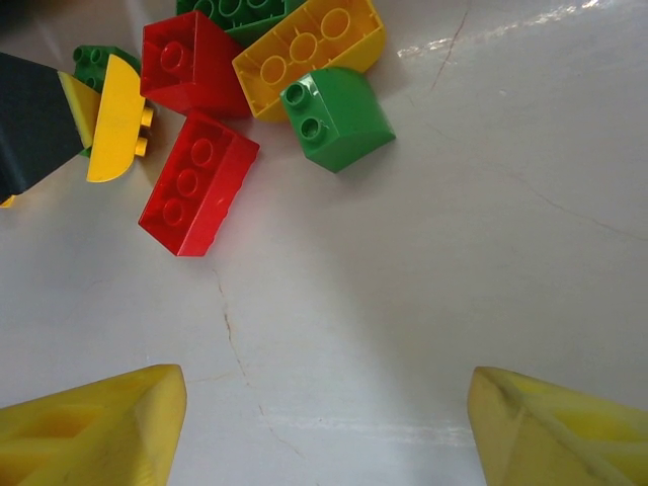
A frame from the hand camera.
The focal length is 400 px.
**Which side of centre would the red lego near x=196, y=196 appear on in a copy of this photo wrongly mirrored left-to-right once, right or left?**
right

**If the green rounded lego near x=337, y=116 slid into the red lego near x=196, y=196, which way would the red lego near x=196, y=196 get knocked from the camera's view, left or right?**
left

